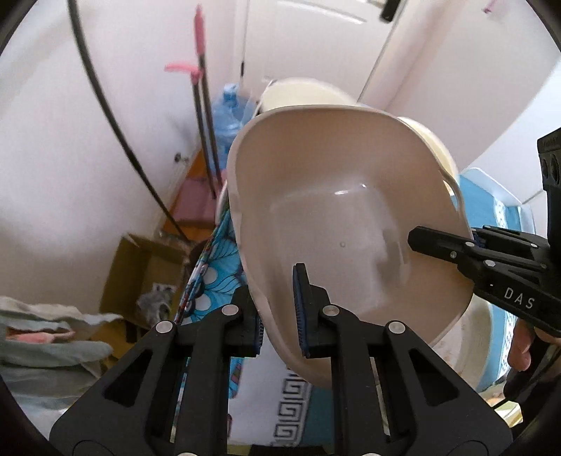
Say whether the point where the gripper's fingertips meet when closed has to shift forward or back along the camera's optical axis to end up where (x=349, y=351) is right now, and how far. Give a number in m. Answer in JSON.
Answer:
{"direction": "back", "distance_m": 0.076}

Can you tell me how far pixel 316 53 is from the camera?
0.810 meters

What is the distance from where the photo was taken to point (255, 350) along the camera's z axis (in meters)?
0.066

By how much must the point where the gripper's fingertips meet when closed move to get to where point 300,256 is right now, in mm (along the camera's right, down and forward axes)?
(14, -10, 9)

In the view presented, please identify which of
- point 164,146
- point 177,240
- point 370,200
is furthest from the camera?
point 177,240

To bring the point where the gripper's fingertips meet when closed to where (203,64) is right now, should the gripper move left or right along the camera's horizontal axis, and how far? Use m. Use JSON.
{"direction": "left", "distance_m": 0.141}

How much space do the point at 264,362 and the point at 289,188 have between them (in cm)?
13.4

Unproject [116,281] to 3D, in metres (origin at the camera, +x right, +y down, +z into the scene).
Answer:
(-0.536, 0.206, 0.538)

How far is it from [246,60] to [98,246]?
3.535 ft

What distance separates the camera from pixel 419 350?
0.165 ft

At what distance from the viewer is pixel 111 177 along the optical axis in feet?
1.455

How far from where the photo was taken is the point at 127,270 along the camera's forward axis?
0.593 meters

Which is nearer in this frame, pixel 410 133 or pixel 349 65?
pixel 410 133

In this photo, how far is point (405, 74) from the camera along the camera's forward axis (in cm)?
76.4

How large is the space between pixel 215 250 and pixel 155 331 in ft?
0.301

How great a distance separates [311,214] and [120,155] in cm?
57.3

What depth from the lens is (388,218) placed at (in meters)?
0.154

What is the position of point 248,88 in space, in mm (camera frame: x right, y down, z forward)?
(-183, -761, 1091)

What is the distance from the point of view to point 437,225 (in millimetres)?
124

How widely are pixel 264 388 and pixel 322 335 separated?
114mm

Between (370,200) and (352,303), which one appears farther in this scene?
(370,200)

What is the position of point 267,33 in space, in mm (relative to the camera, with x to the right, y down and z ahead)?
(-57, -882, 744)

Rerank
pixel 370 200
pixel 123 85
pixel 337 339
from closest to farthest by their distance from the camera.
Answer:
1. pixel 337 339
2. pixel 370 200
3. pixel 123 85

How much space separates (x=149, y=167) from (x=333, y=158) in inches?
27.10

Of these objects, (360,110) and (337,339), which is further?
(360,110)

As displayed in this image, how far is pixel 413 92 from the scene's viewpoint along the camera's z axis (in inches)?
27.55

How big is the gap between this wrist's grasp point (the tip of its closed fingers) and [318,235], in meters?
0.039
